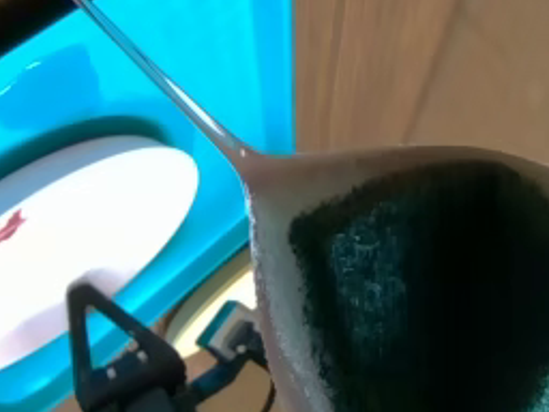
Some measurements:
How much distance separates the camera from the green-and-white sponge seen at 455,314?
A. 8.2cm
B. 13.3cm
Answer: A
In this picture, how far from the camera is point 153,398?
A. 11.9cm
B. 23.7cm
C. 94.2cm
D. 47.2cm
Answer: D
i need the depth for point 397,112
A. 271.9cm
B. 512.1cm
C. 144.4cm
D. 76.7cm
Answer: D
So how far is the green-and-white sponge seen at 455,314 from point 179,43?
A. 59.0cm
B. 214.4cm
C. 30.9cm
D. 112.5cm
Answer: C
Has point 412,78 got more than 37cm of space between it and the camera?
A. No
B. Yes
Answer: B
